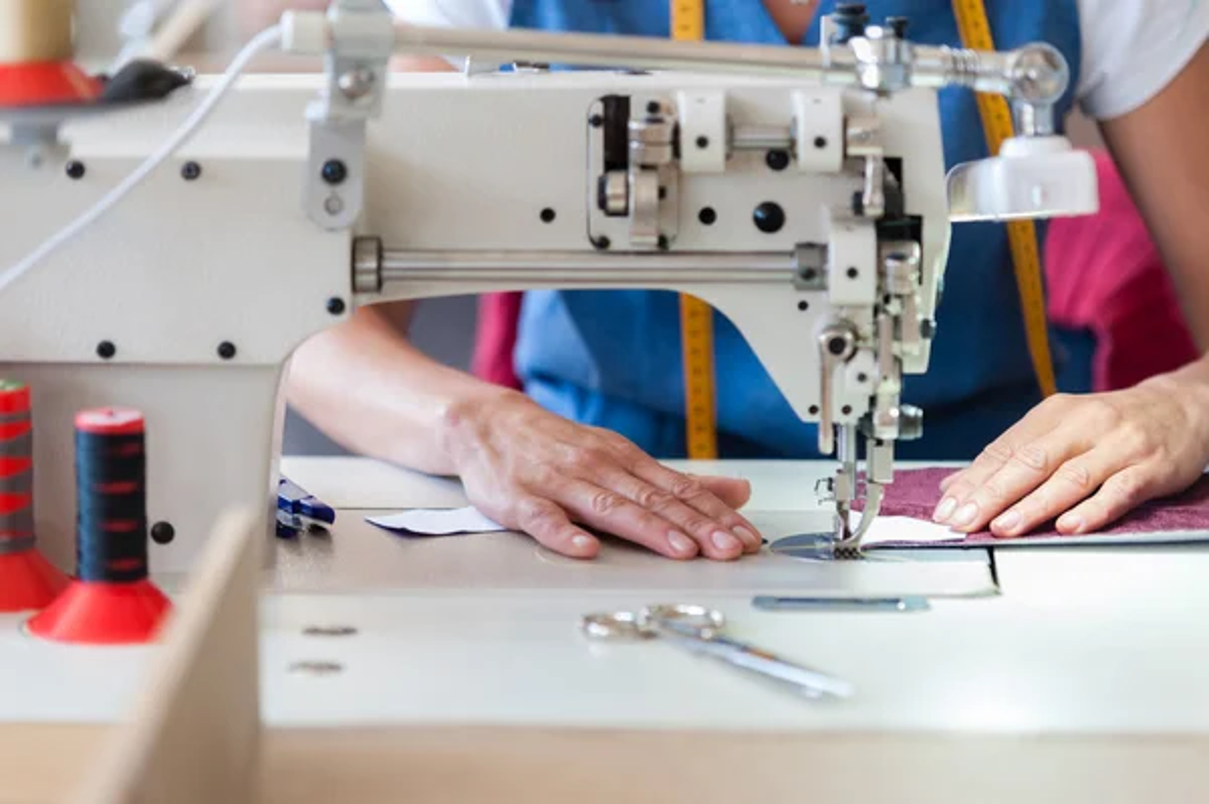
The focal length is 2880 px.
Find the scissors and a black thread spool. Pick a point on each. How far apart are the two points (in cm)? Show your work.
Scissors: pixel (710, 643), depth ≈ 134.6 cm
Black thread spool: pixel (107, 541), depth ≈ 133.4 cm
Gap across the image ≈ 28.3 cm
Depth gap = 134.6 − 133.4 = 1.2 cm
Distance = √(gap across the image² + depth gap²) = √(28.3² + 1.2²) = 28.3 cm
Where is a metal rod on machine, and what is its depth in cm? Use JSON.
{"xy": [565, 269], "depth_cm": 147.3}
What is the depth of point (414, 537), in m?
1.571
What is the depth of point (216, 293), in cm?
146.4
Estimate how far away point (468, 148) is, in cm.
147.1
